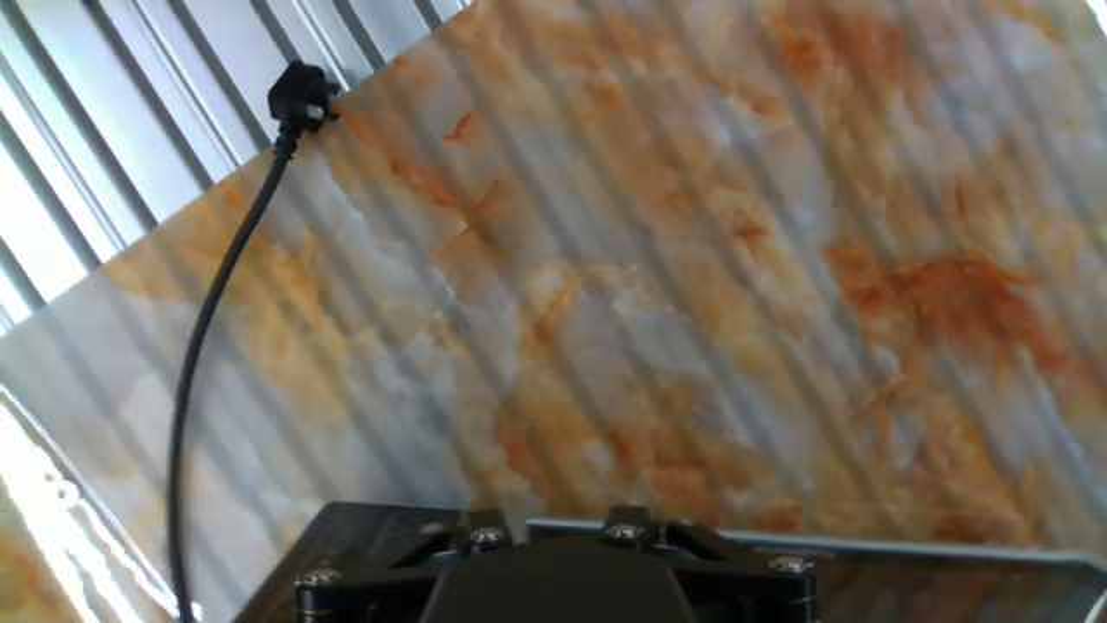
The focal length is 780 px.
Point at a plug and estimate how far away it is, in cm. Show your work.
Location: (301, 94)
Edges: (303, 63), (303, 130)
Size in the image = 130 - 63 = 67 px
Real size ≈ 3.6 cm
Distance from the camera = focal length × real size / size in the image = 780 × 3.6 / 67 = 41.9 cm
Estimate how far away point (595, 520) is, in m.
0.48
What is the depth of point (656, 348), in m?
0.47
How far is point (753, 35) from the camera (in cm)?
46.1
